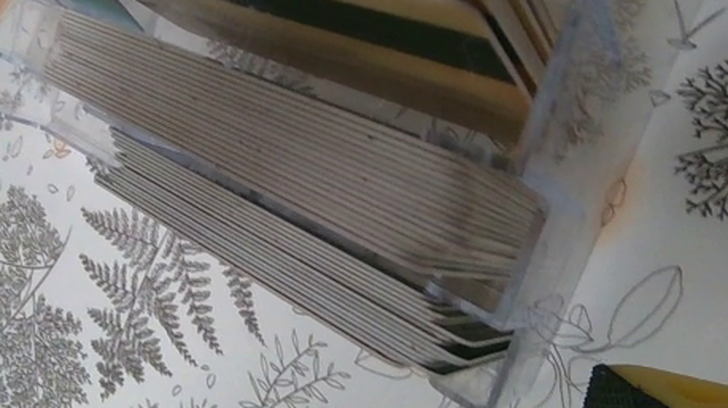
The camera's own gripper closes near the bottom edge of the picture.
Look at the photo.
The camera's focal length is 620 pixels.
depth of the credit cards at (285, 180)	8.6 centimeters
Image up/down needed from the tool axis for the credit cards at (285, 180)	up
